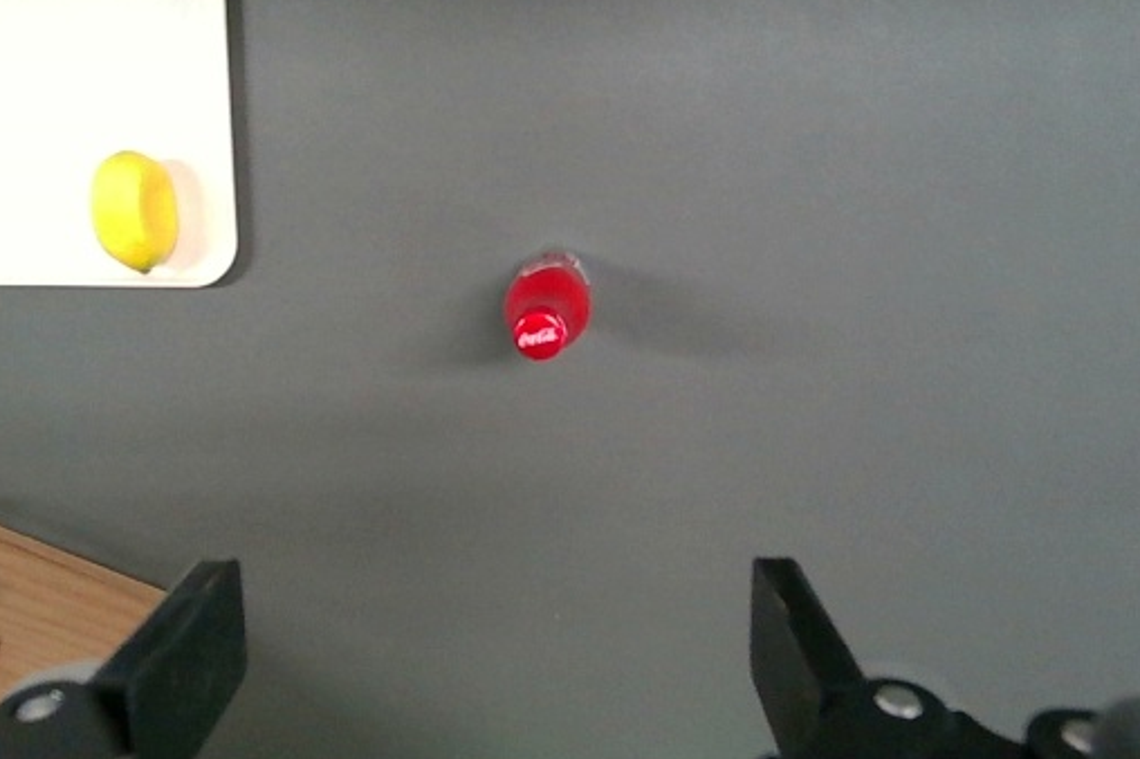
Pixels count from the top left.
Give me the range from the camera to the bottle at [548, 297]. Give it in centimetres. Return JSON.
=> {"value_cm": 52.6}
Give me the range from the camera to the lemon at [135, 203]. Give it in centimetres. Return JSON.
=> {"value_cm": 58.9}
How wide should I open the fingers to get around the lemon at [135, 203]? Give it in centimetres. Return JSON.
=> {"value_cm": 5.5}
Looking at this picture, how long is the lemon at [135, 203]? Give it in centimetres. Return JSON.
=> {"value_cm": 8.1}
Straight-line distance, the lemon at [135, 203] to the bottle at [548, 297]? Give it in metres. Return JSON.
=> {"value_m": 0.296}
